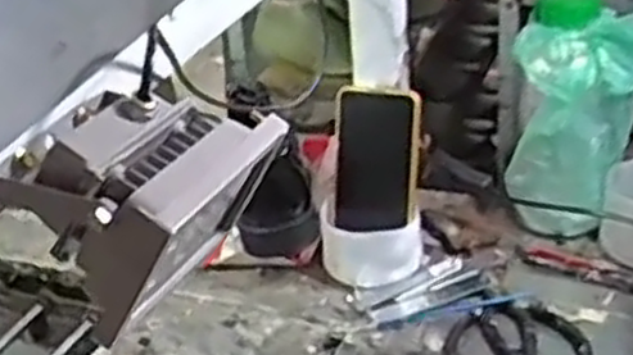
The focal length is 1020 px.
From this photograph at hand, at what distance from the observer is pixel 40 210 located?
449 mm

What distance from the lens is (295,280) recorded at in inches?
36.46

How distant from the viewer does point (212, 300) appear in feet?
3.018

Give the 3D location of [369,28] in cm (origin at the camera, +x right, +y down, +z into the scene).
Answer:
(4.5, -12.7, 87.2)

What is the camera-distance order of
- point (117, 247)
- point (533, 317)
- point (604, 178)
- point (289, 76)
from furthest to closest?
point (289, 76) → point (604, 178) → point (533, 317) → point (117, 247)

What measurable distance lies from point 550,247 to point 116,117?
1.868ft

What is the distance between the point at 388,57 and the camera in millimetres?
887

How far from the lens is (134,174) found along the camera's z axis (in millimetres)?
448

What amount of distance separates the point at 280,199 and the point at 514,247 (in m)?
0.226

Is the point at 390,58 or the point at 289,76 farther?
the point at 289,76

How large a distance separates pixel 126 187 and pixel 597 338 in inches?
20.16

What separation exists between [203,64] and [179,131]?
24.1cm

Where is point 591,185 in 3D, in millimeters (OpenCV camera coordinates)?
(249, 7, 944)

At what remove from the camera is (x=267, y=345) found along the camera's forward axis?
33.44 inches

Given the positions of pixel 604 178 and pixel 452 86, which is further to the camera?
pixel 452 86

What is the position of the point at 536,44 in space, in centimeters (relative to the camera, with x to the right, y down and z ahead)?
(18.7, -11.4, 88.2)

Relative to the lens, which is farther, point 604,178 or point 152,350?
point 604,178

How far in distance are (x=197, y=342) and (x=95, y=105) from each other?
38.0 cm

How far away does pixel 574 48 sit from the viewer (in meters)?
0.882

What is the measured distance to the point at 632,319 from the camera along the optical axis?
855mm

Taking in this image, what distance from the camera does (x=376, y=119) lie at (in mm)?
938

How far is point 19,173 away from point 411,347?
433 mm

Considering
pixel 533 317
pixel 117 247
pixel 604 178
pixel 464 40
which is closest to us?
pixel 117 247
